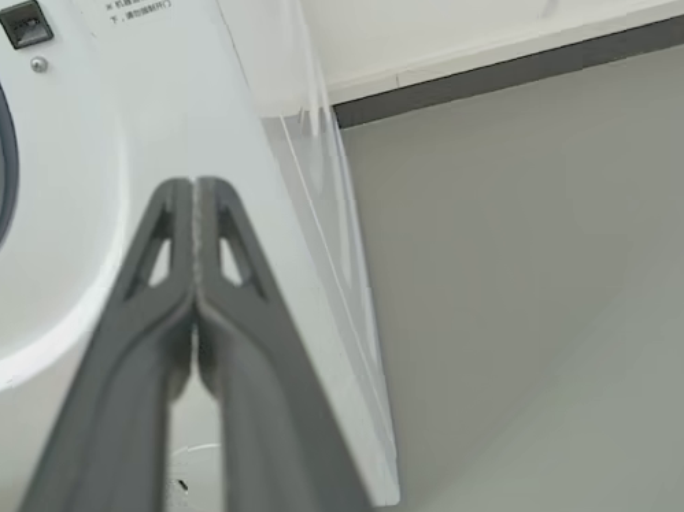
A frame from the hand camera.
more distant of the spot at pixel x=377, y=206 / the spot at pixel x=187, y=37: the spot at pixel x=377, y=206
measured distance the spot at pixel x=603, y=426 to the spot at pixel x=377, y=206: 368 millimetres
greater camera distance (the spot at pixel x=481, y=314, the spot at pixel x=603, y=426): the spot at pixel x=481, y=314
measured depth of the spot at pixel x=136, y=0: 278 millimetres
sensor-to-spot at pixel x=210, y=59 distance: 301 millimetres
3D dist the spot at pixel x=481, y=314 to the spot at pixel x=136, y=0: 538 millimetres
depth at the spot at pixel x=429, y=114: 1004 millimetres
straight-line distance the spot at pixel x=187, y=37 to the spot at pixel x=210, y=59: 15 millimetres
